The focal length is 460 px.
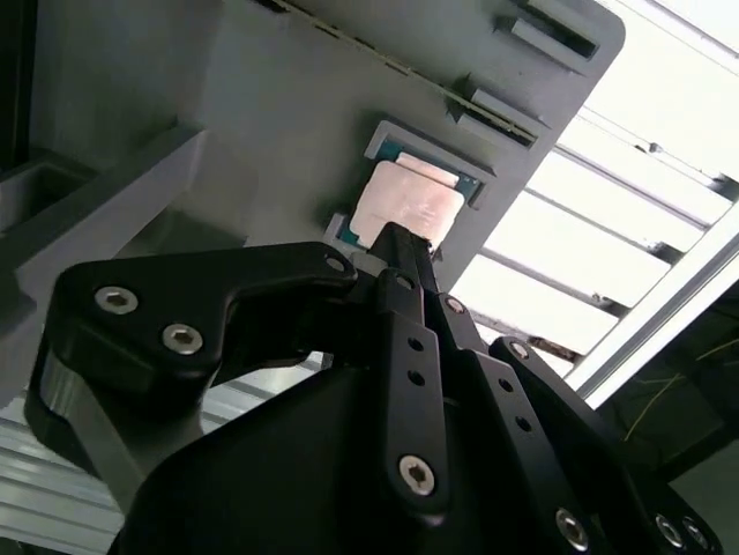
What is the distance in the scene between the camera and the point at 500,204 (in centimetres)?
21.8

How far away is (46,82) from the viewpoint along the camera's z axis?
0.198m

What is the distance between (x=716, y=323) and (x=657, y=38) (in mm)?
1345

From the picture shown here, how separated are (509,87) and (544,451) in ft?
0.521

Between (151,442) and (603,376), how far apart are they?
28.5 cm

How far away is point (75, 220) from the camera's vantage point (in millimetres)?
127

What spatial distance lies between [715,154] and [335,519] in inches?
9.46

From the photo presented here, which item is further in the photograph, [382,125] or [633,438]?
[633,438]

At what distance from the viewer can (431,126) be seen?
7.89 inches

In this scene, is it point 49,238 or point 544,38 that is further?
point 544,38

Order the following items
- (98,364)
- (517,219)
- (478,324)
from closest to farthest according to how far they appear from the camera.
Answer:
1. (98,364)
2. (517,219)
3. (478,324)

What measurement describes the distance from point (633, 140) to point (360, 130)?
0.125m

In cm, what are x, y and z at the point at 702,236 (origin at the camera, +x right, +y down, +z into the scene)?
(17.1, -2.0, 23.1)

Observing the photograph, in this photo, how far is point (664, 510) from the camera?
0.265ft

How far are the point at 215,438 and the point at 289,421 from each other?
0.012m

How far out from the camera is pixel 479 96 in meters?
0.171

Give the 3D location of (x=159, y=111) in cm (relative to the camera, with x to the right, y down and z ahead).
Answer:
(-9.3, -7.3, 20.2)

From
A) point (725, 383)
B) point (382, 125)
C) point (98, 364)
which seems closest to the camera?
point (98, 364)

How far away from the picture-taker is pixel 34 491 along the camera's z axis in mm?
381

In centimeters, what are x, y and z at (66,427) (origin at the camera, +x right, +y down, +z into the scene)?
(-5.1, 2.6, 7.6)

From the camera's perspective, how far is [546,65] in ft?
0.608

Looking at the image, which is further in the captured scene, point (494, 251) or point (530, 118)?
point (494, 251)

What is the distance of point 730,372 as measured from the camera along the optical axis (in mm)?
1322
